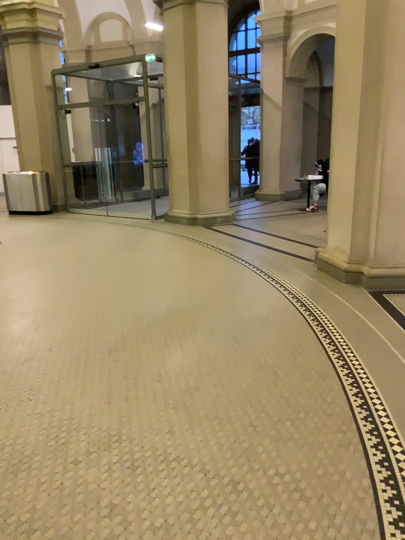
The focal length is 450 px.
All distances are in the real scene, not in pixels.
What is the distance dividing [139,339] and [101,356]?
1.27ft

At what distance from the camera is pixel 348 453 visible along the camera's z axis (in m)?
2.23

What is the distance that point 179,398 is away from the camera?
277 centimetres

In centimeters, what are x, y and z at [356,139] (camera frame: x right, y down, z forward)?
(161, -130, 464)

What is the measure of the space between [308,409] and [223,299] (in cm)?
199

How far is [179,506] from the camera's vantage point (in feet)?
6.39

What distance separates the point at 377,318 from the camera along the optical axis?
3.91 metres

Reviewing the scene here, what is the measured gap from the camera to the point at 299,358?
3.23 m

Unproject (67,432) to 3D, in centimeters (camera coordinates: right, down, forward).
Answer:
(-74, 92, 245)

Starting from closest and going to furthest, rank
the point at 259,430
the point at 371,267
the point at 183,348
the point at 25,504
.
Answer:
the point at 25,504
the point at 259,430
the point at 183,348
the point at 371,267

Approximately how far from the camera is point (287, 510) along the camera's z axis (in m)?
1.91

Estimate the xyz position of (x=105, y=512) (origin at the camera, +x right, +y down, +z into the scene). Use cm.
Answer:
(-41, 106, 191)

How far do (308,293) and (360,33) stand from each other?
2622mm

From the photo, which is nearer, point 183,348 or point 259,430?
point 259,430

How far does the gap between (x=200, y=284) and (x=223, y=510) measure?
313 centimetres

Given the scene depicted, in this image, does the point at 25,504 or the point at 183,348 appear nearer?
the point at 25,504

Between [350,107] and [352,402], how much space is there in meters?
3.24

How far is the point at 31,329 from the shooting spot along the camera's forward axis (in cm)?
389

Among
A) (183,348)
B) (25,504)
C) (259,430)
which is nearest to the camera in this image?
(25,504)

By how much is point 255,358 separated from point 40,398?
4.87 feet

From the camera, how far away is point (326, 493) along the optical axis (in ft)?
6.52

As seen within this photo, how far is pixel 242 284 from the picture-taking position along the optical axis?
4.91 meters
